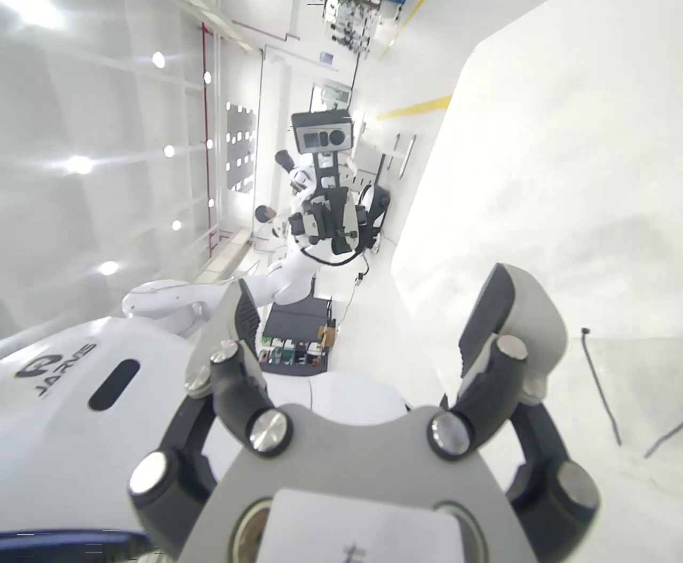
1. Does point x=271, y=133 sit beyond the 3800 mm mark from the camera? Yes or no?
yes
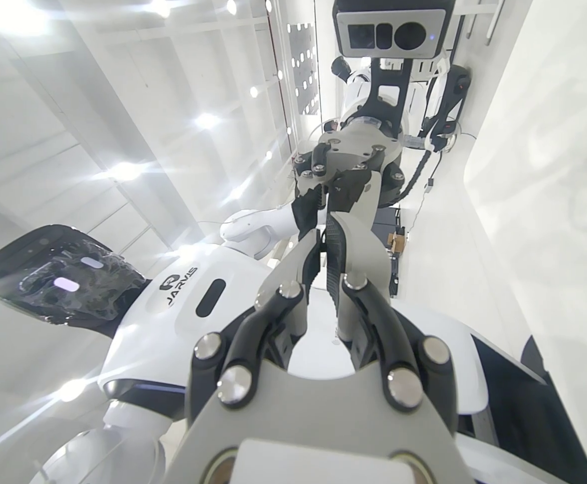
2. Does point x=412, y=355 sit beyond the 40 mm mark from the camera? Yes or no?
yes
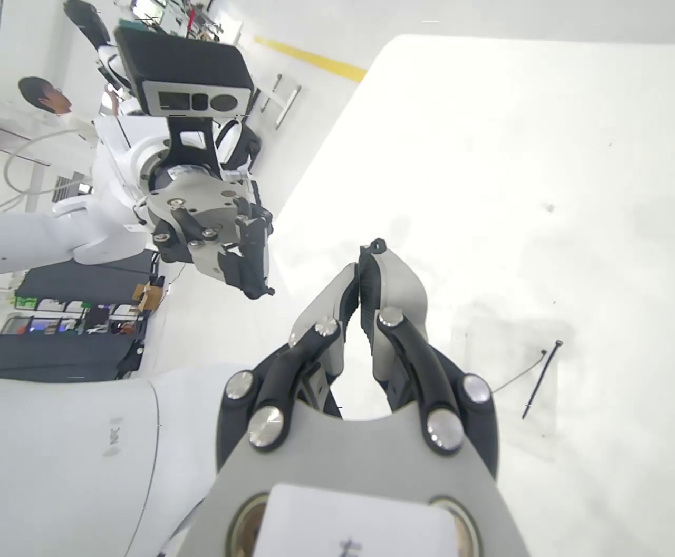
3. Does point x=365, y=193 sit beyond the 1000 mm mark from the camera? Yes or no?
no
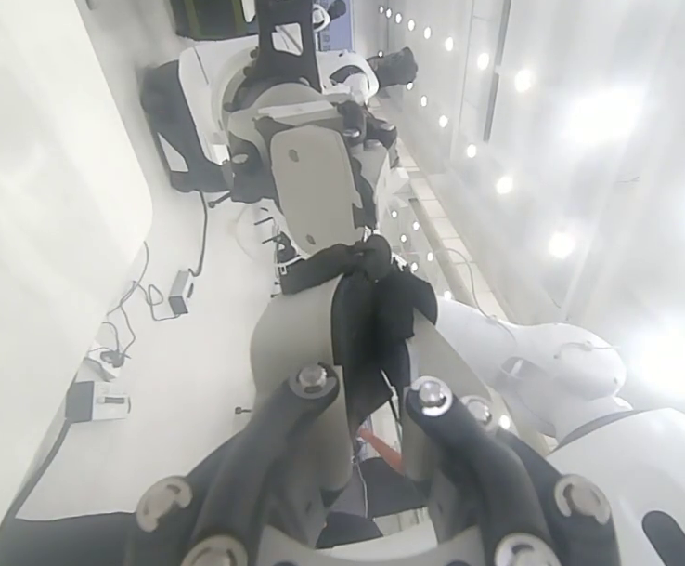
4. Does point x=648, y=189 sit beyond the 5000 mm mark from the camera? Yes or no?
no
